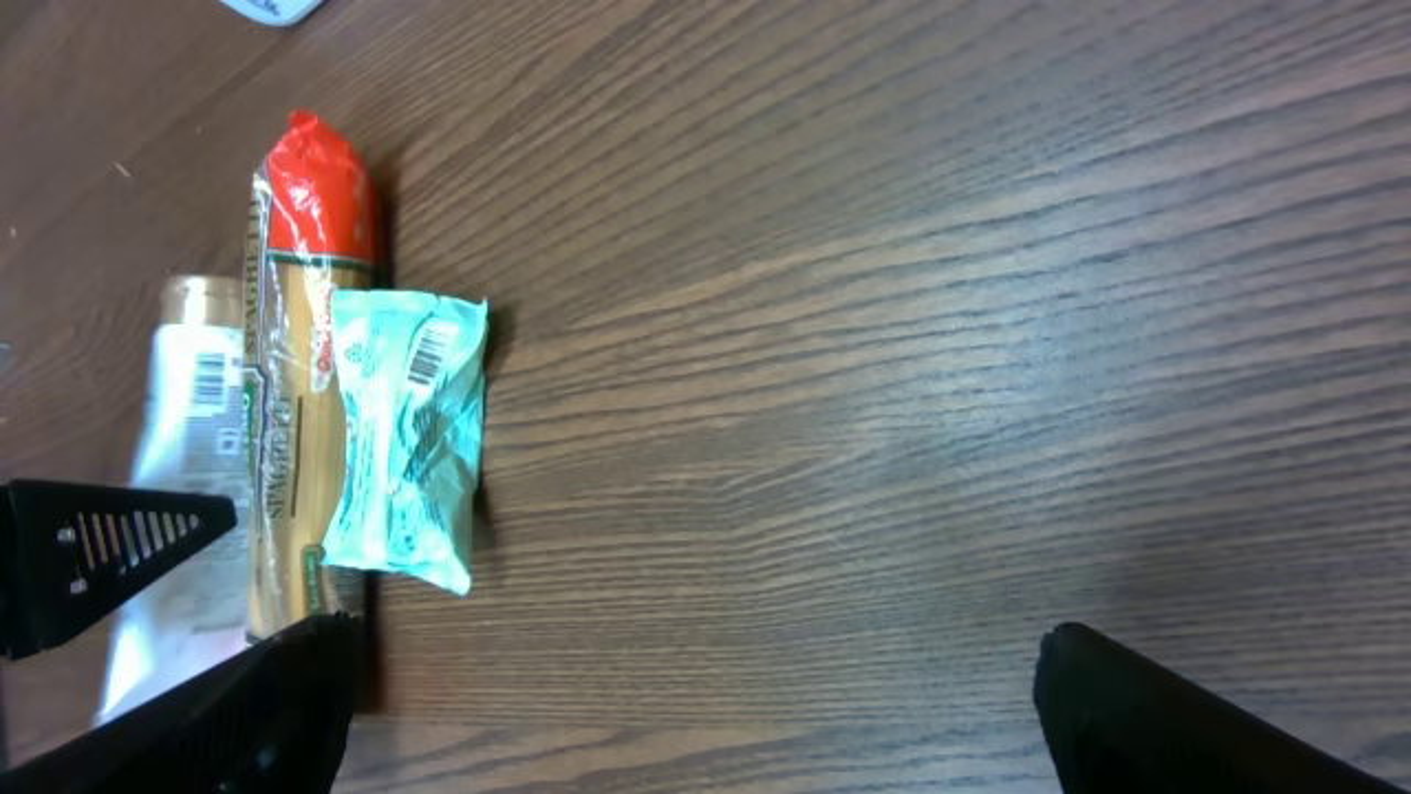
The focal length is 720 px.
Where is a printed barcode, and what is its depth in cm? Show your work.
Location: (424, 373)
Endpoints: (418, 385), (441, 323)
Apparent size = sqrt((441 - 418)^2 + (385 - 323)^2) = 66 px
Real size ≈ 2.7 cm
Depth = focal length * real size / apparent size = 720 * 2.7 / 66 = 29.5 cm
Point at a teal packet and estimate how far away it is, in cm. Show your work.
Location: (408, 334)
Endpoints: (398, 571), (411, 291)
Apparent size = sqrt((411 - 398)^2 + (571 - 291)^2) = 280 px
Real size ≈ 11.9 cm
Depth = focal length * real size / apparent size = 720 * 11.9 / 280 = 30.6 cm
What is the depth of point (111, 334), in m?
0.485
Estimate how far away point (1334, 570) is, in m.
0.181
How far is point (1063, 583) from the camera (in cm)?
21.1
